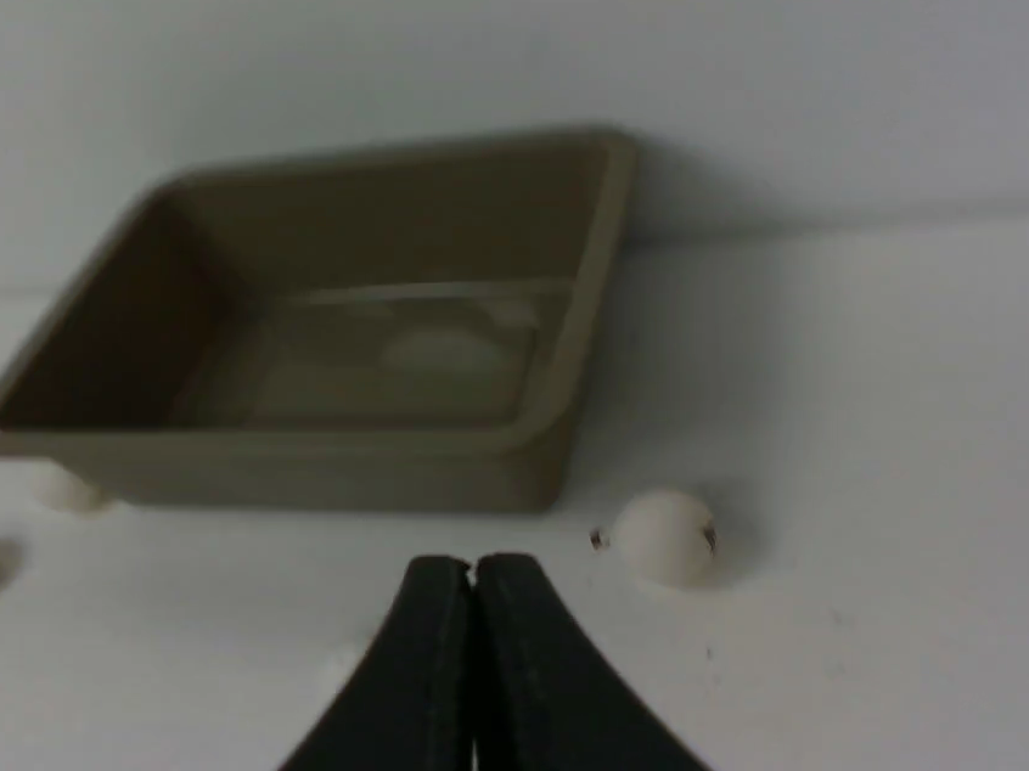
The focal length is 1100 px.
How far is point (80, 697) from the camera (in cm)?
50.8
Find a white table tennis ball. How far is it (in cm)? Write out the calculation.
Location: (664, 529)
Edges: (617, 520), (715, 553)
Size in pixels = sqrt((715 - 617)^2 + (553 - 520)^2) = 103 px
Actual size ≈ 4.1 cm
Depth = focal length * actual size / size in pixels = 1100 * 4.1 / 103 = 43.8 cm
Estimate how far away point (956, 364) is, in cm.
49.5
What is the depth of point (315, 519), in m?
0.543
